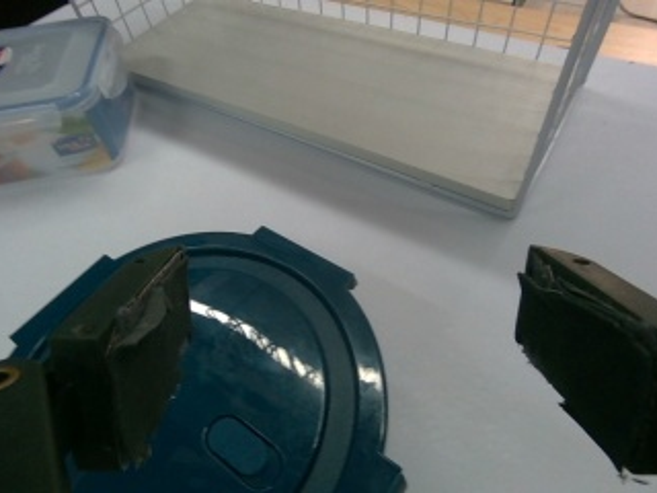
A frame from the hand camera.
Work out which of the point at (481, 335) and the point at (415, 467) is closer to the camera. Answer: the point at (415, 467)
Find the distance between the point at (46, 173) and the camera. Answer: 32.6cm
Let me know the depth of the point at (173, 161). Answer: 33.9cm
